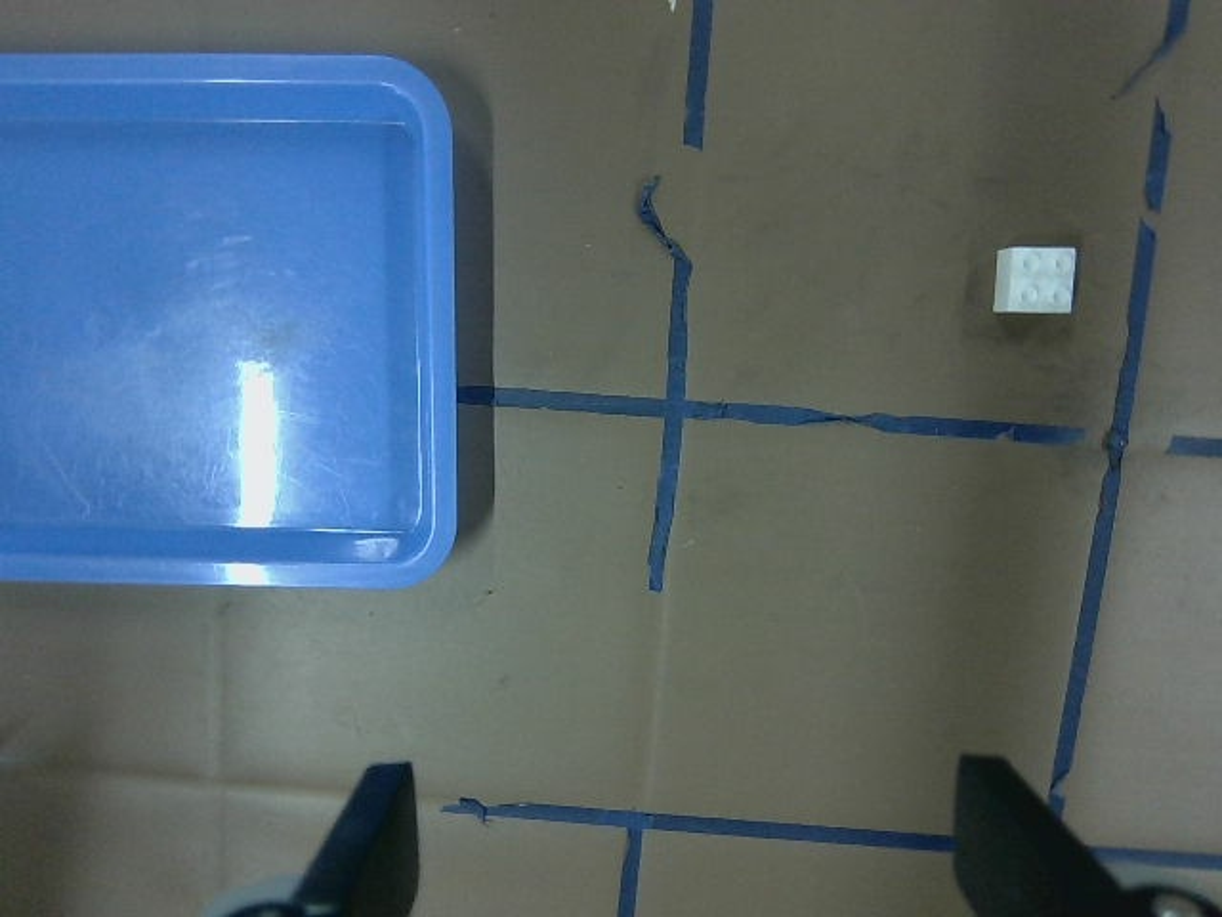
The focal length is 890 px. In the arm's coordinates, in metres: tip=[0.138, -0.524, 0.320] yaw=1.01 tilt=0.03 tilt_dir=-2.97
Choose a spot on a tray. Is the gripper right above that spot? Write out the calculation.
Tray: at (226, 224)
Going straight down, the gripper lands at: (649, 509)
Error right in the picture ≈ -0.219 m
Error up in the picture ≈ 0.157 m
Picture right, in the arm's axes = (cos(yaw), sin(yaw)) = (cos(1.01), sin(1.01)) = (0.532, 0.847)
Picture up, in the arm's axes = (-sin(yaw), cos(yaw)) = (-0.847, 0.532)
Move = error right · picture right + error up · picture up = -0.219 · (0.532, 0.847) + 0.157 · (-0.847, 0.532) = (-0.249, -0.102) m
New position = tip + move = (0.138, -0.524) + (-0.249, -0.102) = (-0.111, -0.626) m
Distance to move = √((-0.249)² + (-0.102)²) = 0.269 m
Lined up (within 0.02 m)? 0.269 ≥ 0.02, so no
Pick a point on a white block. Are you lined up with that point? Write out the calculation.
White block: at (1033, 276)
Going straight down, the gripper lands at: (649, 509)
Error right in the picture ≈ 0.192 m
Error up in the picture ≈ 0.119 m
Picture right, in the arm's axes = (cos(yaw), sin(yaw)) = (cos(1.01), sin(1.01)) = (0.532, 0.847)
Picture up, in the arm's axes = (-sin(yaw), cos(yaw)) = (-0.847, 0.532)
Move = error right · picture right + error up · picture up = 0.192 · (0.532, 0.847) + 0.119 · (-0.847, 0.532) = (0.001, 0.226) m
New position = tip + move = (0.138, -0.524) + (0.001, 0.226) = (0.139, -0.298) m
Distance to move = √(0.001² + 0.226²) = 0.226 m
Lined up (within 0.02 m)? 0.226 ≥ 0.02, so no
